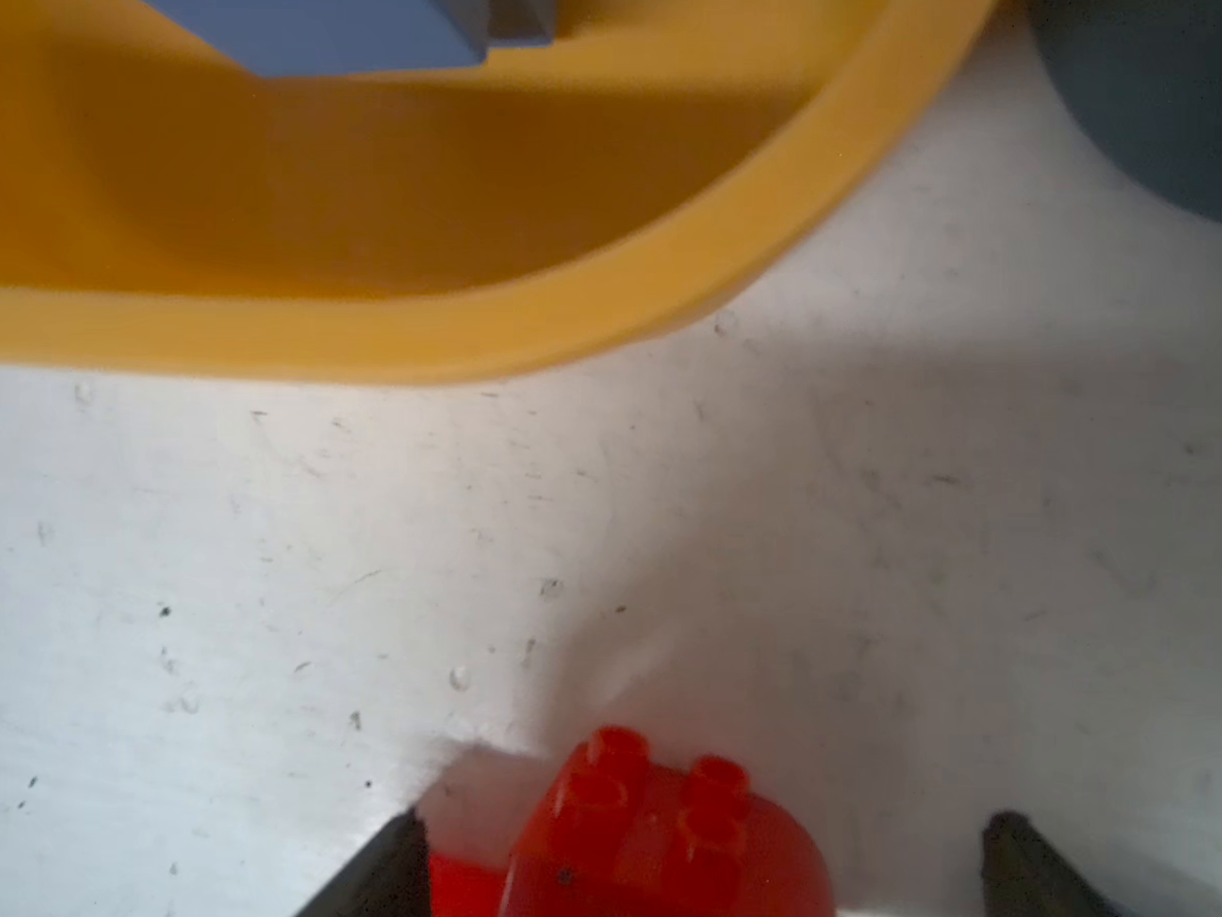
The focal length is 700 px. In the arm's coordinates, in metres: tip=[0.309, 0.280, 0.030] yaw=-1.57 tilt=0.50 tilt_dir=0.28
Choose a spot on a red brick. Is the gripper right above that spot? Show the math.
Red brick: pixel (665, 872)
Spot straight below the gripper: (700, 848)
Error right in the picture ≈ -0.003 m
Error up in the picture ≈ 0.002 m
Picture right, in the arm's axes = (cos(yaw), sin(yaw)) = (cos(-1.57), sin(-1.57)) = (0.001, -1.000)
Picture up, in the arm's axes = (-sin(yaw), cos(yaw)) = (1.000, 0.001)
Move = error right * picture right + error up * picture up = -0.003 * (0.001, -1.000) + 0.002 * (1.000, 0.001) = (0.002, 0.003) m
Target = tip + move = (0.309, 0.280) + (0.002, 0.003) = (0.311, 0.283) m
Distance to move = sqrt(0.002^2 + 0.003^2) = 0.004 m
Lined up (within 0.02 m)? 0.004 < 0.02, so yes
